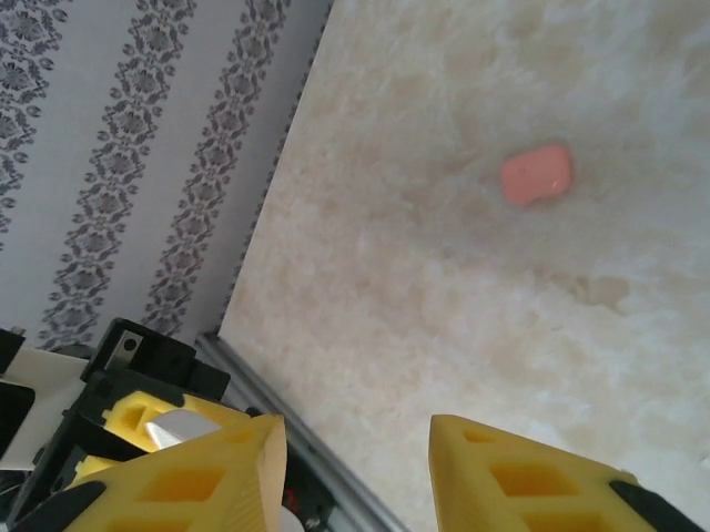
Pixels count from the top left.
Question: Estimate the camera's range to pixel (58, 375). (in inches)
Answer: Roughly 7.8 in.

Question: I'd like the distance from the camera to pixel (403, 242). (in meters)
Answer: Roughly 0.489 m.

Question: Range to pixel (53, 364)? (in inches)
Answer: Roughly 7.8 in.

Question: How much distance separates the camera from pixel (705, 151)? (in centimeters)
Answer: Roughly 30.8 cm.

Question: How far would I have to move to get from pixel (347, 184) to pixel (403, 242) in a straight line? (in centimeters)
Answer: Roughly 13.2 cm.

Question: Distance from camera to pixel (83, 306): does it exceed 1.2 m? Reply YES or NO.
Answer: NO.

